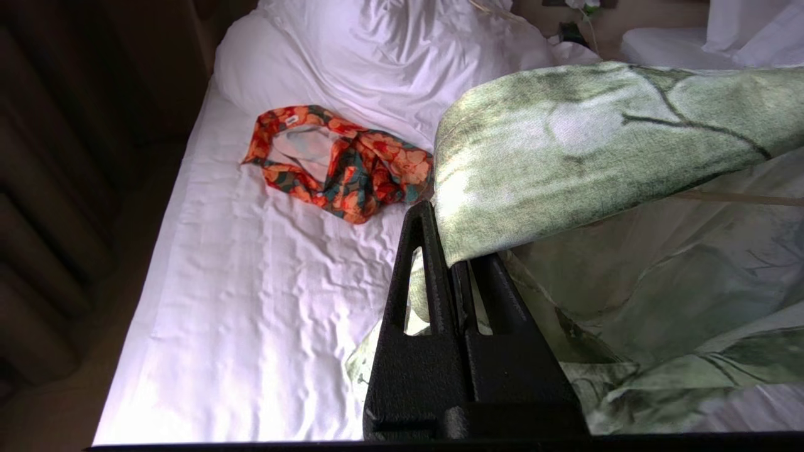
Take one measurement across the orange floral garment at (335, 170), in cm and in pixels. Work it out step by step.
True span: about 20.2 cm
Endpoints: (319, 206), (356, 125)
Span in pixels = sqrt((356 - 319)^2 + (206 - 125)^2) = 89 px
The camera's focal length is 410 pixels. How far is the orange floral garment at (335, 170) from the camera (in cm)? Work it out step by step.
Distance from the camera = focal length * true span / span in pixels = 410 * 20.2 / 89 = 93.1 cm
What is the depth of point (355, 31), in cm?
87.5
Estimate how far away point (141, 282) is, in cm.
140.5
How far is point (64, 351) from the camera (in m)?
1.14
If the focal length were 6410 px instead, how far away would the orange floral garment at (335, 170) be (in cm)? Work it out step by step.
Distance from the camera = focal length * true span / span in pixels = 6410 * 20.2 / 89 = 1454.9 cm
